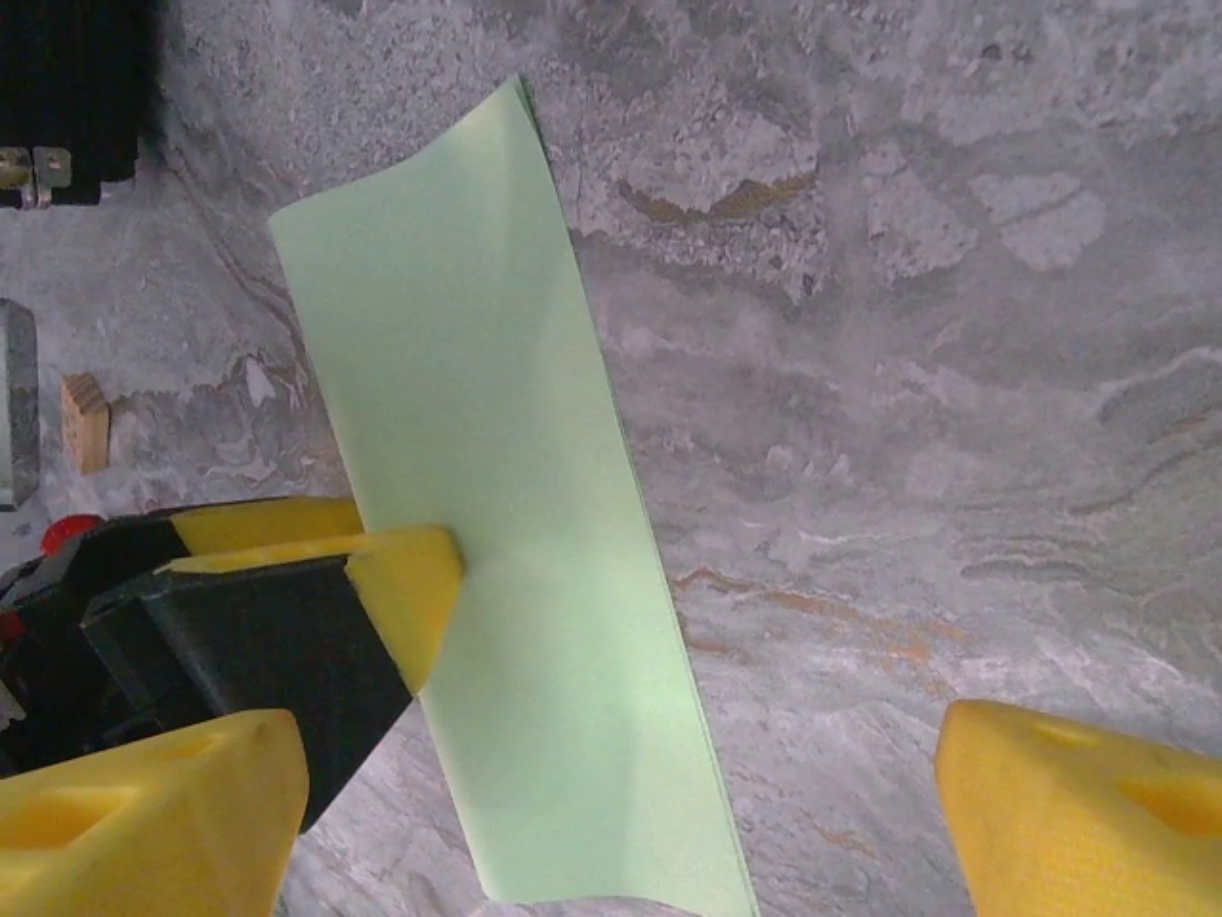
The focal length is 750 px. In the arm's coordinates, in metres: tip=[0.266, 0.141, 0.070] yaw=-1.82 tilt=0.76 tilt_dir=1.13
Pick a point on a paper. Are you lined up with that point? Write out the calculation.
Paper: at (518, 574)
Where the gripper would land if lowered vertically: (836, 582)
Error right in the picture ≈ -0.087 m
Error up in the picture ≈ -0.025 m
Picture right, in the arm's axes = (cos(yaw), sin(yaw)) = (cos(-1.82), sin(-1.82)) = (-0.247, -0.969)
Picture up, in the arm's axes = (-sin(yaw), cos(yaw)) = (0.969, -0.247)
Move = error right × picture right + error up × picture up = -0.087 × (-0.247, -0.969) + (-0.025) × (0.969, -0.247) = (-0.003, 0.090) m
New position = tip + move = (0.266, 0.141) + (-0.003, 0.090) = (0.263, 0.231) m
Distance to move = √((-0.003)² + 0.090²) = 0.090 m
Lined up (within 0.02 m)? 0.090 ≥ 0.02, so no
